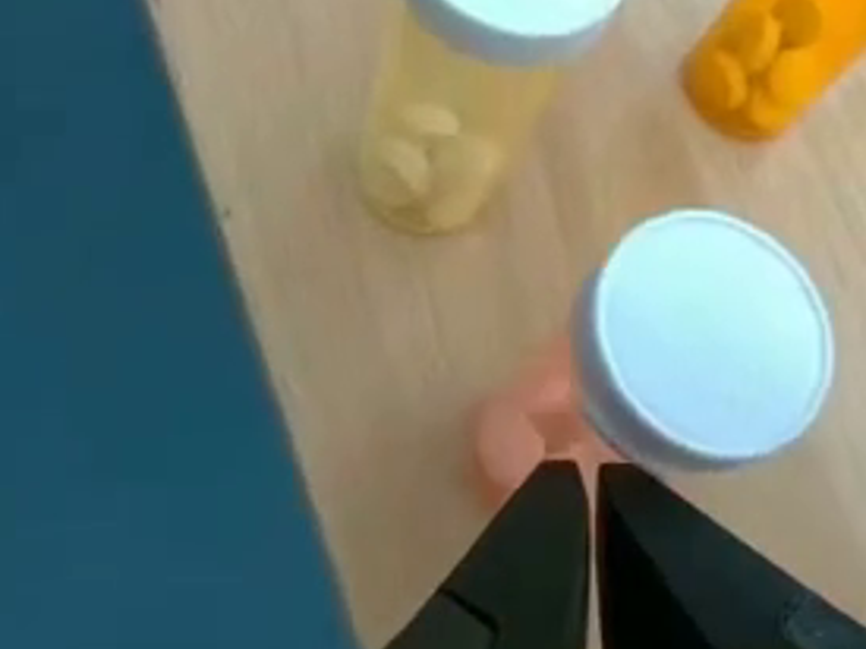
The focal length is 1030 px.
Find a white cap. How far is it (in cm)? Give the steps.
Position in the image: (700, 351)
Opposite edges: (691, 213), (716, 467)
Size in pixels = sqrt((716 - 691)^2 + (467 - 213)^2) = 255 px
True size: about 2.5 cm
Distance = focal length * true size / size in pixels = 1030 * 2.5 / 255 = 10.1 cm
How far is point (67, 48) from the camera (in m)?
0.310
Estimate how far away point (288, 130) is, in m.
0.160
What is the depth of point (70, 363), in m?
0.282
